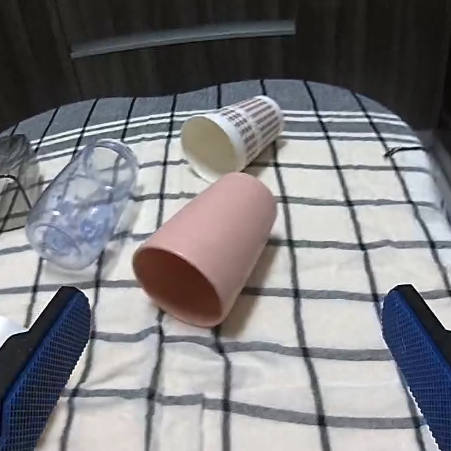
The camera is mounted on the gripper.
### If this were one lens of a stereo pair, which would show the smaller disparity between left and right images: the pink cup seen at x=190, y=239 or the paper cup seen at x=220, y=143?
Options: the paper cup | the pink cup
the paper cup

### Which would a lidar pulse from the camera bounce back from sooner: the pink cup seen at x=190, y=239 or the paper cup seen at x=220, y=143?
Options: the paper cup | the pink cup
the pink cup

